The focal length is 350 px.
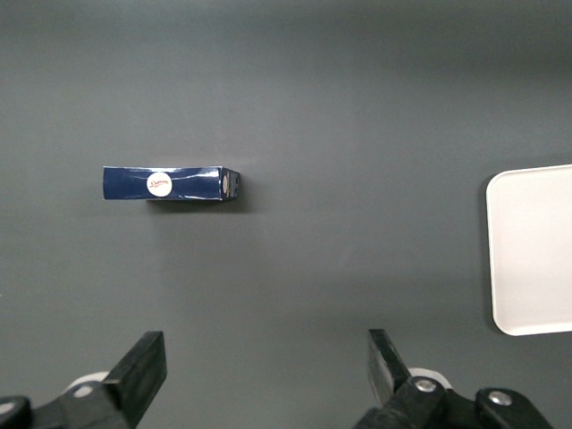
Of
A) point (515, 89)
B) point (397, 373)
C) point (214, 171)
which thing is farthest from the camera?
point (515, 89)

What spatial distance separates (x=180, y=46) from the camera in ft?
1.784

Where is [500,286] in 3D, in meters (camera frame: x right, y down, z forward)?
(0.343, 0.109, 0.560)

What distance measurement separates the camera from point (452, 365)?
1.879 feet

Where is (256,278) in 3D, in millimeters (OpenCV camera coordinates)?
(-52, 97, 571)

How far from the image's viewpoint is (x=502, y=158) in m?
0.545

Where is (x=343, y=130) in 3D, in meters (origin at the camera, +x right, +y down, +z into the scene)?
(0.087, -0.141, 0.548)

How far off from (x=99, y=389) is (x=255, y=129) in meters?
0.487

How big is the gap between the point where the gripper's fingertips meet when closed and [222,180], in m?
0.312

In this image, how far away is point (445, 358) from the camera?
1.878 feet

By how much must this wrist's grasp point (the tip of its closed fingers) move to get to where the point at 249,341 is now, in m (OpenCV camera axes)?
(-0.053, 0.152, 0.415)

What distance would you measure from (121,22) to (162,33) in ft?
0.216

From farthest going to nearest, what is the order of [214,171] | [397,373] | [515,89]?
1. [515,89]
2. [214,171]
3. [397,373]

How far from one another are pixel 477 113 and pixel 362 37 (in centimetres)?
21.7

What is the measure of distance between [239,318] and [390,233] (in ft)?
0.933

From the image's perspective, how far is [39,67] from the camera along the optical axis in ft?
1.807

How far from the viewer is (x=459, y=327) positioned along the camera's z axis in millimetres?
568

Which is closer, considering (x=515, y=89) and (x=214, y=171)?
(x=214, y=171)

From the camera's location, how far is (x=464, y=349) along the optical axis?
1.872ft

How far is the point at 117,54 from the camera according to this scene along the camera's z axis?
1.794 feet

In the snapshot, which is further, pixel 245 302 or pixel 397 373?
pixel 245 302

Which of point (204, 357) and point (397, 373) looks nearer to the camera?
point (397, 373)

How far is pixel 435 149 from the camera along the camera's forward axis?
54.7cm

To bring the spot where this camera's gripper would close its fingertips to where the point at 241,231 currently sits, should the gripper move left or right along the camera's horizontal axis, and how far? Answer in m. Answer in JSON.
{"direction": "left", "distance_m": 0.064}

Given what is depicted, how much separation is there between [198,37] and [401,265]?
48.6 cm

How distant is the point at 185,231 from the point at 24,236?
0.882 ft

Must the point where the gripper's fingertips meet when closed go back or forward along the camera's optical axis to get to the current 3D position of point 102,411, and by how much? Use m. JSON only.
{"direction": "back", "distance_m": 0.072}
